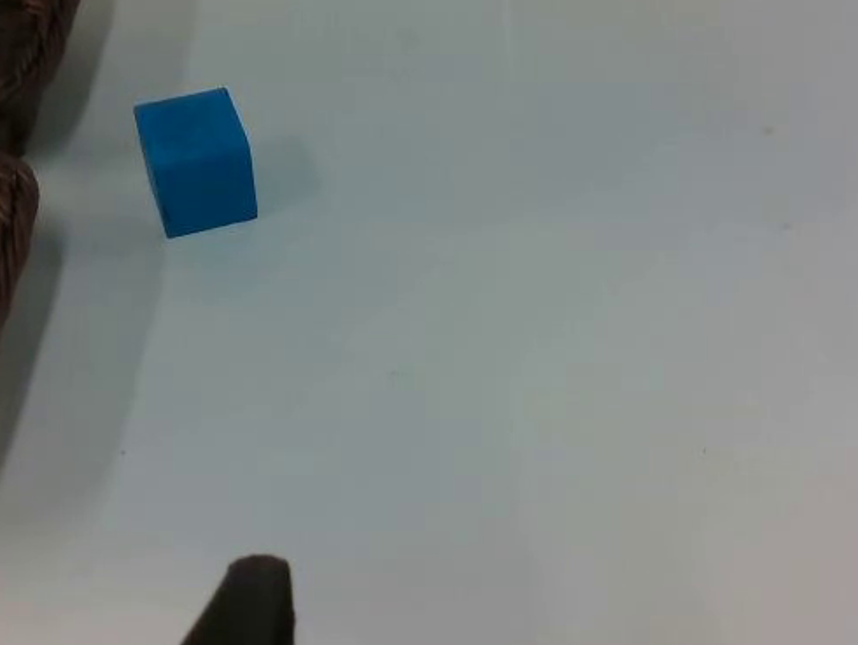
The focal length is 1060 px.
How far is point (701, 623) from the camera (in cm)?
40.6
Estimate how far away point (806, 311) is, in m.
0.505
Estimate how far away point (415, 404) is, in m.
0.475
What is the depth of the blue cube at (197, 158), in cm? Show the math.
Real span ≈ 6.7 cm
Edge pixels: (183, 96), (214, 227)
Span in pixels = √((214 − 183)² + (227 − 96)²) = 135 px
Depth = focal length × real span / span in pixels = 1060 × 6.7 / 135 = 52.6 cm
